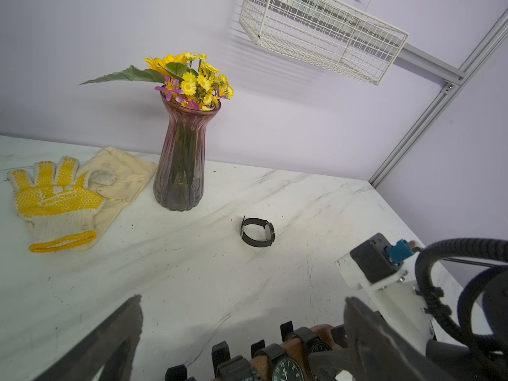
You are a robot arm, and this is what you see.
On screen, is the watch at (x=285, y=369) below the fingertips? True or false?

true

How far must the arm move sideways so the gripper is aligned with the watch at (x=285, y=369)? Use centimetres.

right: 4.3

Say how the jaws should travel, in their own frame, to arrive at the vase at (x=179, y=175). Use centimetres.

left: 12.5 / down: 7.6 / forward: 31.0

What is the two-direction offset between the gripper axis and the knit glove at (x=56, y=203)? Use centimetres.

left: 31.0 / down: 9.2

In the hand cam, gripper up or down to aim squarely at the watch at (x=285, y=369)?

down

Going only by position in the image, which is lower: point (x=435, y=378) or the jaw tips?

point (x=435, y=378)

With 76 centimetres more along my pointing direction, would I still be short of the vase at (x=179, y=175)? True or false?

false

